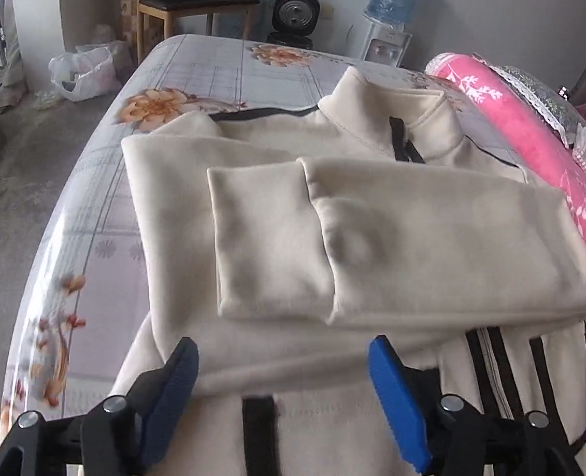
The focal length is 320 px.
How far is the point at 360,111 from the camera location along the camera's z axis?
0.957ft

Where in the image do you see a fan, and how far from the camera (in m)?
(295, 16), 1.381 m

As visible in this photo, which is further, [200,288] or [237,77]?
[237,77]

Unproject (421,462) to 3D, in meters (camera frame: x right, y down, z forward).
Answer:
(0.032, 0.054, 0.059)

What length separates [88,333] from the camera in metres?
0.15

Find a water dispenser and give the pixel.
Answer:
[391, 11]

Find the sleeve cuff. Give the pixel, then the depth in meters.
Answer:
[267,239], 0.189 meters

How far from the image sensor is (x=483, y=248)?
8.98 inches

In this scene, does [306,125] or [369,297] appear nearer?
[369,297]

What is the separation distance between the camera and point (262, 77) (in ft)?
1.23

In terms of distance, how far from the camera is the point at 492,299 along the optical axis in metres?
0.21

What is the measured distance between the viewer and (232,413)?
140 mm

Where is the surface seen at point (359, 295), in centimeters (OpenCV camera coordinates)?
(3.8, 3.3, 17.8)

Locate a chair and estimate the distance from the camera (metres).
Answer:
[199, 1], 0.888 metres

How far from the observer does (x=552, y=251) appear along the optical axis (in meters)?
0.25

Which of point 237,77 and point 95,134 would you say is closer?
point 95,134

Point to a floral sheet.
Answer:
(189, 78)

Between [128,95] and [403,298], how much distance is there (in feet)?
1.13

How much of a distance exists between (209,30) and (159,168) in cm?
146.6

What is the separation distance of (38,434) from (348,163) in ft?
0.80

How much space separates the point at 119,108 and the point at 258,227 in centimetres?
22.9

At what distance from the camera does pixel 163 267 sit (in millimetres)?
164
